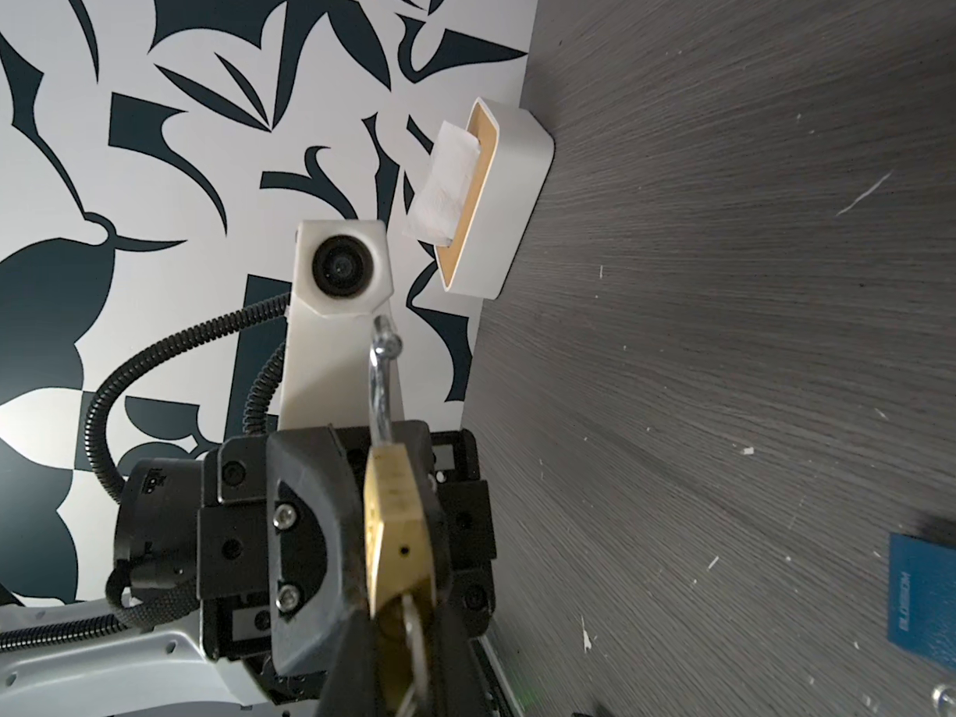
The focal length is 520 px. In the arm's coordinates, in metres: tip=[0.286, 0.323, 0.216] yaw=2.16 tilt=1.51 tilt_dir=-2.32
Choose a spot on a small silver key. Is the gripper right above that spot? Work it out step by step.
Small silver key: pixel (414, 638)
Going straight down, the gripper lands: right of the picture
Gap right in the picture ≈ 0.013 m, ignoring height (the point only appears left of the landing spot because of the viewpoint)
Gap up in the picture ≈ -0.005 m
Picture right, in the arm's axes = (cos(yaw), sin(yaw)) = (cos(2.16), sin(2.16)) = (-0.556, 0.831)
Picture up, in the arm's axes = (-sin(yaw), cos(yaw)) = (-0.831, -0.556)
Move = gap right * picture right + gap up * picture up = 0.013 * (-0.556, 0.831) + (-0.005) * (-0.831, -0.556) = (-0.003, 0.014) m
New position = tip + move = (0.286, 0.323) + (-0.003, 0.014) = (0.283, 0.337) m
Distance to move = sqrt((-0.003)^2 + 0.014^2) = 0.014 m
Lined up (within 0.02 m)? 0.014 < 0.02, so yes
